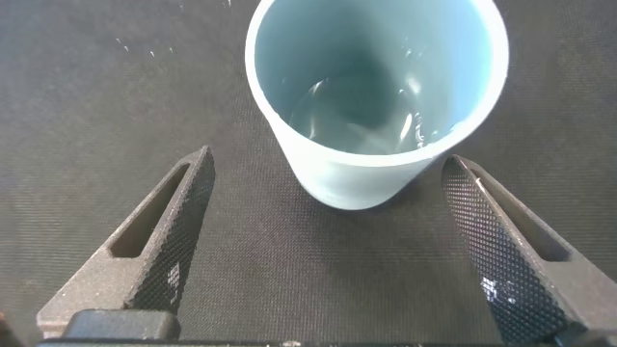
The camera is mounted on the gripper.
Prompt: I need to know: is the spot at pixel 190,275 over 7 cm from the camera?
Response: Yes.

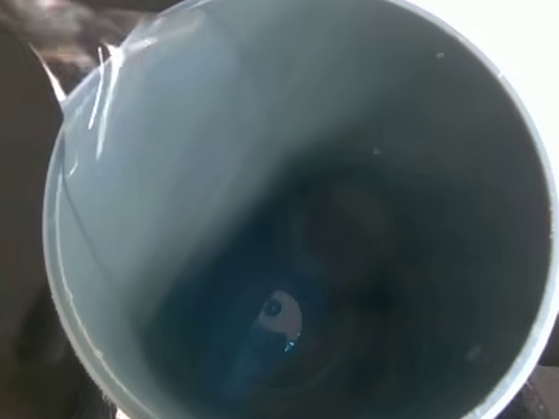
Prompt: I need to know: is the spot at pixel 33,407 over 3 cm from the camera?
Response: Yes.

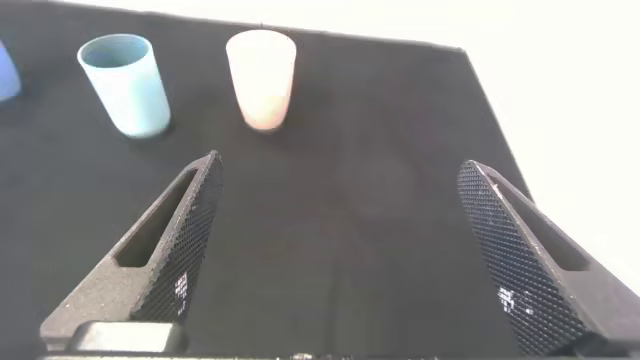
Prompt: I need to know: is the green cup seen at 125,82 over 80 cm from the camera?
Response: No.

